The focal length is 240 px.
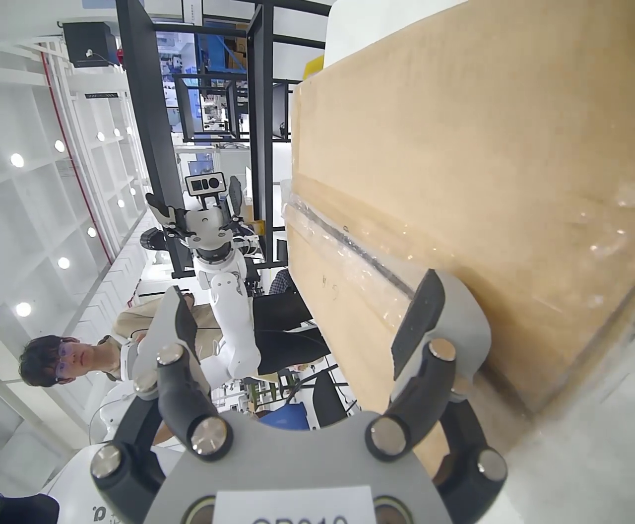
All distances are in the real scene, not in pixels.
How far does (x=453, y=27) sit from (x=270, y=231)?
2.659ft

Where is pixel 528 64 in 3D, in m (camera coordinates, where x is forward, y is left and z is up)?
(0.064, -0.064, 0.059)

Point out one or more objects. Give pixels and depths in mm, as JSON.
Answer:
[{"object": "tape", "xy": [348, 248], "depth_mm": 180}]

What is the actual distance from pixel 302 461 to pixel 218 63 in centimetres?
384.2

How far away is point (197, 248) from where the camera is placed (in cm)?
41.7

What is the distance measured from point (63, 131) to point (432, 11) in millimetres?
6071

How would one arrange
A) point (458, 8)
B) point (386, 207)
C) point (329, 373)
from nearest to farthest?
point (458, 8)
point (386, 207)
point (329, 373)

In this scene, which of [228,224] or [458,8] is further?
[228,224]

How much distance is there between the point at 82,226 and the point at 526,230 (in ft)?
20.625

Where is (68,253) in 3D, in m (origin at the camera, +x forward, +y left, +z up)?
(4.050, 4.390, 0.107)

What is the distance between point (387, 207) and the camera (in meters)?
0.137

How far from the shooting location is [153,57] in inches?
25.64

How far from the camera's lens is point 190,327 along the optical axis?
96mm

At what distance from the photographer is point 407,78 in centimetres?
10.6

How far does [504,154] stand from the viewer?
0.252 feet

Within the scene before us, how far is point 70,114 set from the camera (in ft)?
12.095

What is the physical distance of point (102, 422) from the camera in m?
0.454
